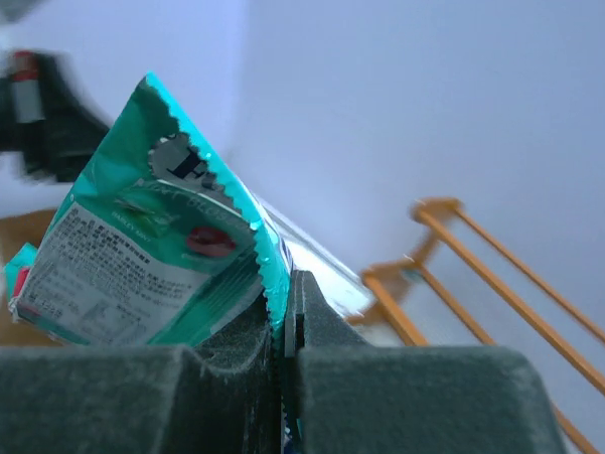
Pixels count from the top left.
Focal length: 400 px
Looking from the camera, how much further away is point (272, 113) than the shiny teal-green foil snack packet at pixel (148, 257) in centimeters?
approximately 76.0 cm
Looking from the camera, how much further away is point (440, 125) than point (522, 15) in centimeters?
approximately 12.5 cm
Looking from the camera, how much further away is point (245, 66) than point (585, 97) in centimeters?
approximately 40.0 cm
